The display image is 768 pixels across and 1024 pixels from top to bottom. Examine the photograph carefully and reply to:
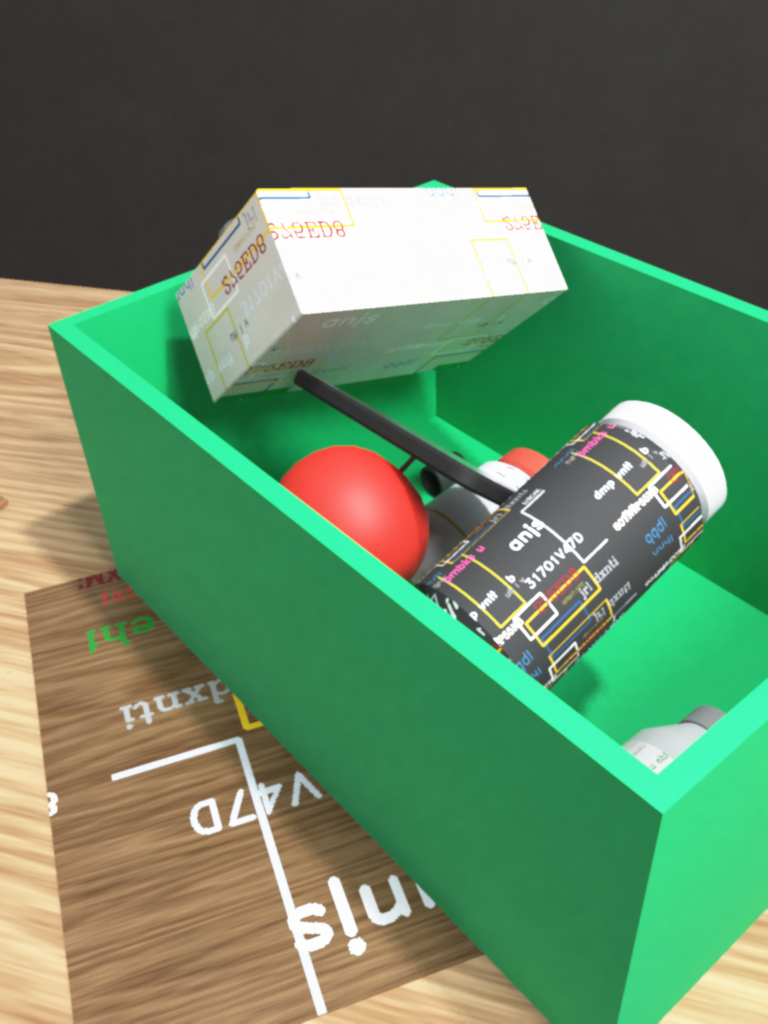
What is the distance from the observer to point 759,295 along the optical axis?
0.954 metres

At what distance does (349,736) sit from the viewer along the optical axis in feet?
1.426

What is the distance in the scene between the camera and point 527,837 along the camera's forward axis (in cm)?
34.6

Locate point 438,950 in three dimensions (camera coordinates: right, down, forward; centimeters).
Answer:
(2.3, 18.3, 42.6)

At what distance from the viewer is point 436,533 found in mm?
492

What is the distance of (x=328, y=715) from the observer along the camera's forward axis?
0.443 m

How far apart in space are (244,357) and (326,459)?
7.6 centimetres

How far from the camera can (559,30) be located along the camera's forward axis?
2.826 ft

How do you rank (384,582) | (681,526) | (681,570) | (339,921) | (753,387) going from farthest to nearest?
(681,570) → (753,387) → (339,921) → (681,526) → (384,582)

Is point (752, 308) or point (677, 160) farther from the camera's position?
point (677, 160)

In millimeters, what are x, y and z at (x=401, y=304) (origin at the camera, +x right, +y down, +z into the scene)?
(8, -96, 472)

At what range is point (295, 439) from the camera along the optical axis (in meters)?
0.648

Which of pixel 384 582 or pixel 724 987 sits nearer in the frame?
pixel 384 582

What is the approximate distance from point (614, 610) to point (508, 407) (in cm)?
29.3

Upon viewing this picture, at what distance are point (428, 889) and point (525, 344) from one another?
0.327 meters

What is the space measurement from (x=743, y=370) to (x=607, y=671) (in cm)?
16.8

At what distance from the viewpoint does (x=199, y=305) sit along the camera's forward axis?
0.504 meters
